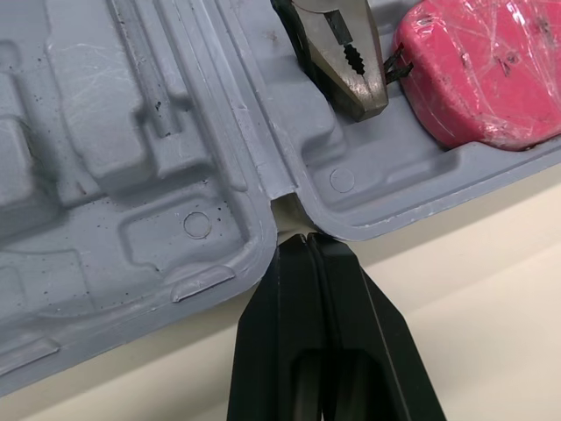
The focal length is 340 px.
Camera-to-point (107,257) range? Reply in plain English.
It's roughly 95 mm from the lens.
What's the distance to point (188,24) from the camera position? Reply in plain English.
95 mm from the camera.
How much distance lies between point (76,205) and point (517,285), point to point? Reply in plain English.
It comes to 142 mm.
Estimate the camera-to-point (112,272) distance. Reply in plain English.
About 94 mm from the camera.
